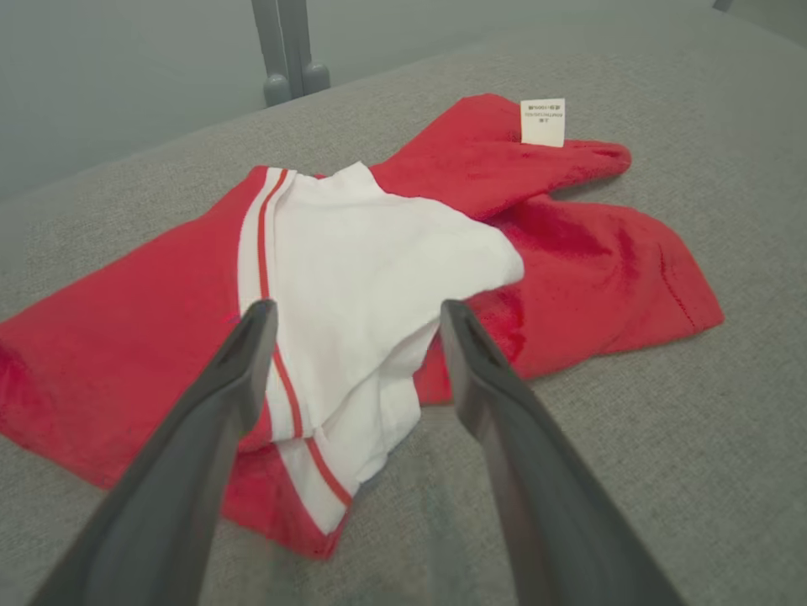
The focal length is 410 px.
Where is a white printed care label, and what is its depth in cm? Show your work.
Pixel: (542, 110)
Opposite edges: (521, 122), (564, 122)
Apparent span = 564 − 521 = 43 px
Actual span ≈ 2.5 cm
Depth = focal length × actual span ÷ apparent span = 410 × 2.5 ÷ 43 = 23.8 cm
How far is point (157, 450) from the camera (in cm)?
6.7
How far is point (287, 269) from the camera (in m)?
0.188
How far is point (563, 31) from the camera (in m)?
0.396
